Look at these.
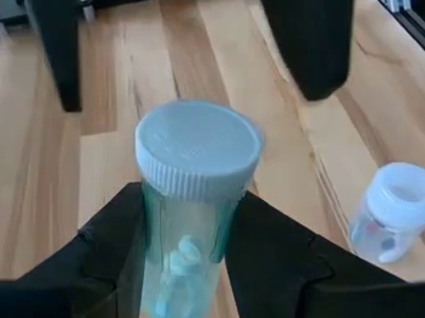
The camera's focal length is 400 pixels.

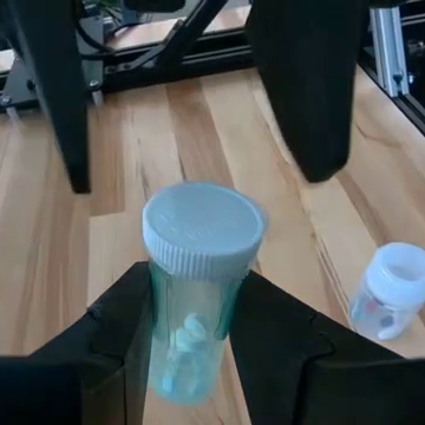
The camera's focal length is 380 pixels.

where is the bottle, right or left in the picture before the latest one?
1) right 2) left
1)
